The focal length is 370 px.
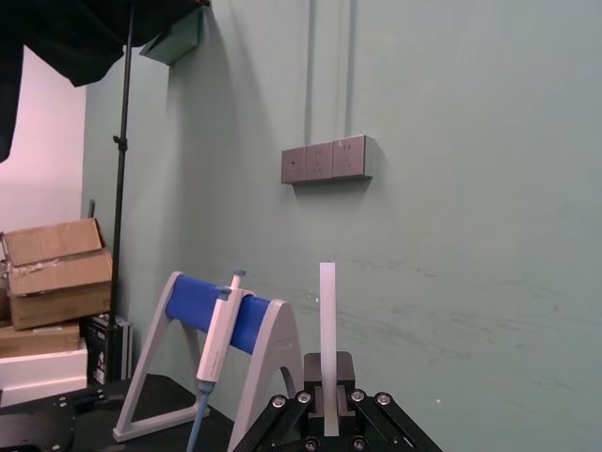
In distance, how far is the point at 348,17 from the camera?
0.867 metres

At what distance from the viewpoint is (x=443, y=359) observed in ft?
2.239

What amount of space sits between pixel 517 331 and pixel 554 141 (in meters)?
0.309

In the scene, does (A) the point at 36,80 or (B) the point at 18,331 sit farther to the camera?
(A) the point at 36,80

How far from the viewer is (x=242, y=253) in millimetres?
1124

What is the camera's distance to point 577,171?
55.3 cm

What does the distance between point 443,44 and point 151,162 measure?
51.21 inches

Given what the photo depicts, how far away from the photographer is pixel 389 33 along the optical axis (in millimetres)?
787

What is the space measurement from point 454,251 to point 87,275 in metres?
1.609

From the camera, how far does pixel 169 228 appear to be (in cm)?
147.1

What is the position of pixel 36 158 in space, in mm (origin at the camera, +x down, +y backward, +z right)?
(-446, -2231, -1633)

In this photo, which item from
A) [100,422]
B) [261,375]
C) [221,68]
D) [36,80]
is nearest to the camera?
[261,375]

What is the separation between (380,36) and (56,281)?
160.5 centimetres

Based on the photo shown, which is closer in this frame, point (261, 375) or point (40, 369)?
point (261, 375)

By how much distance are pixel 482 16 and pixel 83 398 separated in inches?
34.00

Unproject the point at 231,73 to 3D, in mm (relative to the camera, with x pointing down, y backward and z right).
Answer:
(-515, -1202, -238)

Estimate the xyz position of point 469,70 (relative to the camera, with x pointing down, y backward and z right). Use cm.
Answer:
(-29.5, -66.9, 30.0)

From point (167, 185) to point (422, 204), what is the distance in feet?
3.646

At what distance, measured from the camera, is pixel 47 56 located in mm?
1052

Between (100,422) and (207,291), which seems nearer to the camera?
(207,291)

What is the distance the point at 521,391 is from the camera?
59.2cm

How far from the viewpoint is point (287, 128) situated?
100.3 centimetres

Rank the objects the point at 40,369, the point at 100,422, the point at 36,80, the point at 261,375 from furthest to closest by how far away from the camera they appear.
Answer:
the point at 36,80 → the point at 40,369 → the point at 100,422 → the point at 261,375
